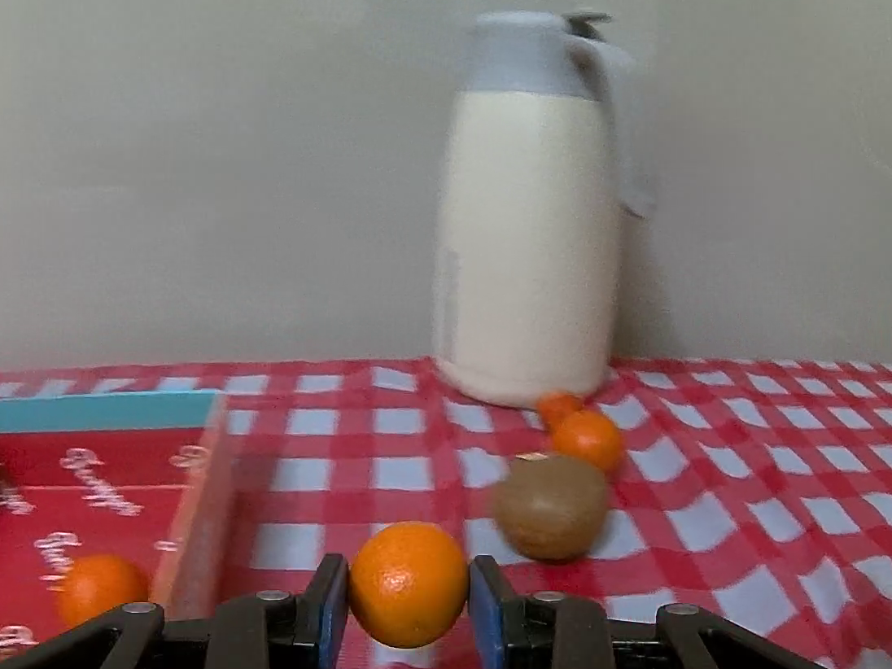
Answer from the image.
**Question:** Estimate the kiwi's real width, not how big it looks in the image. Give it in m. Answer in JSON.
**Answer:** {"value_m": 0.053}

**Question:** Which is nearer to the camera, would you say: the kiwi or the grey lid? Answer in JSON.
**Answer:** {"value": "kiwi"}

